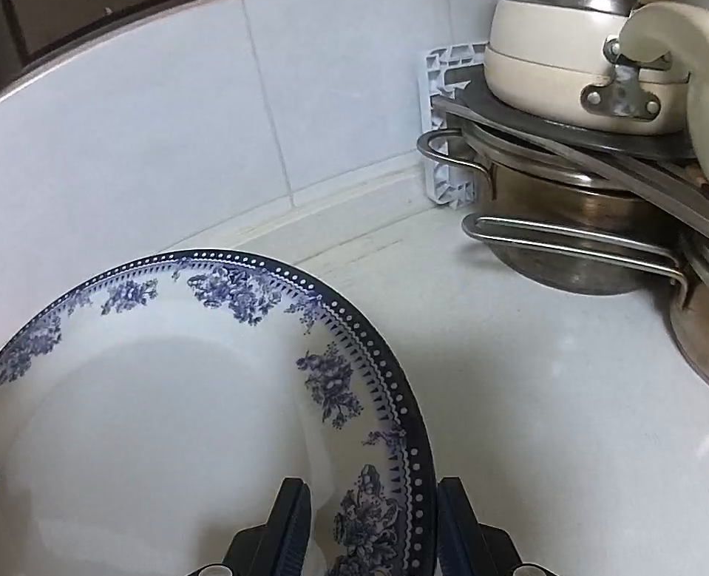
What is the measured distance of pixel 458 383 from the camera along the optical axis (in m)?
0.28

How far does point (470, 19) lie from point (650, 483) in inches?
16.01

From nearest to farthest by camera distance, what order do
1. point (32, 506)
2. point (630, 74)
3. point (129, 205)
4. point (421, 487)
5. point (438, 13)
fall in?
point (421, 487) < point (32, 506) < point (630, 74) < point (129, 205) < point (438, 13)

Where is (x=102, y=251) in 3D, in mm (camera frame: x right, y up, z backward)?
(-203, 37, -329)

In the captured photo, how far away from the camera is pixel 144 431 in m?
0.14

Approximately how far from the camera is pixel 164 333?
164 mm

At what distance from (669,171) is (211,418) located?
28.0 centimetres

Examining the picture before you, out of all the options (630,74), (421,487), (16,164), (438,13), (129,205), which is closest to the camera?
(421,487)

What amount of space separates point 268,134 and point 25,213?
202 millimetres

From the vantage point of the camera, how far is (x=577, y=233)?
0.918ft

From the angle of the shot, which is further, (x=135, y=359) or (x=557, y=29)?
(x=557, y=29)

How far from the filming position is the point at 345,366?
0.437 feet

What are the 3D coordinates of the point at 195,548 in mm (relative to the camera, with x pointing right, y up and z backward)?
(-47, -73, -110)

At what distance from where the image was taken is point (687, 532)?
17.4 centimetres

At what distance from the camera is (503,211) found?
1.085 ft

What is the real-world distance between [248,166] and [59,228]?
15.9cm

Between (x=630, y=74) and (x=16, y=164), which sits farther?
(x=16, y=164)

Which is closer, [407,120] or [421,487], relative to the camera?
[421,487]

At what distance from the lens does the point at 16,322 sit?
311 millimetres

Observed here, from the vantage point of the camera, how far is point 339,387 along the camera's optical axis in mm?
131

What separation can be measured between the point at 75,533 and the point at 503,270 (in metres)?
0.34

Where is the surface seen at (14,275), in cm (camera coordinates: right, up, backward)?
(-27.3, 2.4, -29.4)

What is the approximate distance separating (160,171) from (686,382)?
0.41 m
